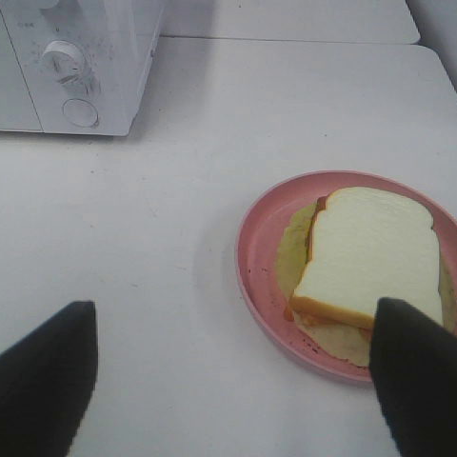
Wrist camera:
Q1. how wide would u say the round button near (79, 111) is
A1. 3.6 cm

